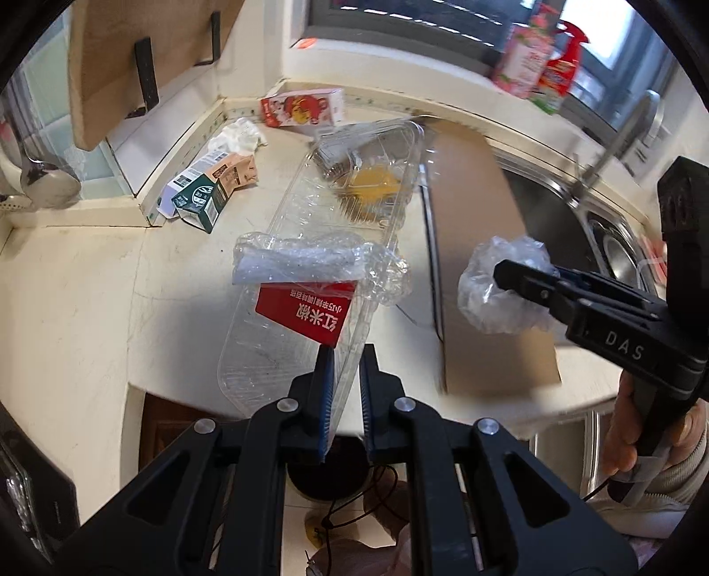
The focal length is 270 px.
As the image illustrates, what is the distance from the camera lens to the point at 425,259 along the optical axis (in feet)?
1.013

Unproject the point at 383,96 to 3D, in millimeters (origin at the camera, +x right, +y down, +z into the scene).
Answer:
(72, -366, 453)

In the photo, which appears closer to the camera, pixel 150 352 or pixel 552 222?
pixel 150 352

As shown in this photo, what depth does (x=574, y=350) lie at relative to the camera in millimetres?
279

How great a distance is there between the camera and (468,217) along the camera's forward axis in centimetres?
34.8

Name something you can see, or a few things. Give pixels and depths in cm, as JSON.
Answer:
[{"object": "milk carton", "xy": [208, 191], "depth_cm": 26.7}]

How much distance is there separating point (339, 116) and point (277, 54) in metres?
0.203

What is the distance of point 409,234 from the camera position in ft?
1.060

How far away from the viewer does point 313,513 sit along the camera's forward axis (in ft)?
2.475

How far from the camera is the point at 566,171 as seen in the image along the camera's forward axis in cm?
53.6

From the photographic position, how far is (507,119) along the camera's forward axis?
467 mm

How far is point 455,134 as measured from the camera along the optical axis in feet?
1.522

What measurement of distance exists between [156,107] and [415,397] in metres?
0.452

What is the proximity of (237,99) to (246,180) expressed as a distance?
21.5 centimetres

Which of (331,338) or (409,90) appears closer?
(331,338)

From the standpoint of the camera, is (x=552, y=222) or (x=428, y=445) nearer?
(x=428, y=445)

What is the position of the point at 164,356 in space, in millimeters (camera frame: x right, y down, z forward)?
(-175, 72, 213)

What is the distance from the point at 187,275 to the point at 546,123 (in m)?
0.775
